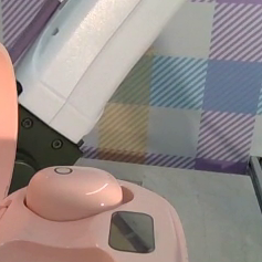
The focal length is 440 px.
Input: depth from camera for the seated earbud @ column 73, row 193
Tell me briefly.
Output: That's 88 mm.
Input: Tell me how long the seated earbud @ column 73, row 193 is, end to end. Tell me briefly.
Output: Looks like 20 mm.
